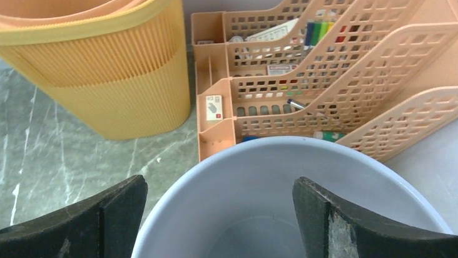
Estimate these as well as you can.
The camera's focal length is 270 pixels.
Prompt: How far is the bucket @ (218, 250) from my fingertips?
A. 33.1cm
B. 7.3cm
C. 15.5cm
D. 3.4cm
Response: A

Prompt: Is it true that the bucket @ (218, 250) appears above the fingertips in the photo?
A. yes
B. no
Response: B

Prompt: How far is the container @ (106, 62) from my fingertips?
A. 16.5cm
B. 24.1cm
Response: B

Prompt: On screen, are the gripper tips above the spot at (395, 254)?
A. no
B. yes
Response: B

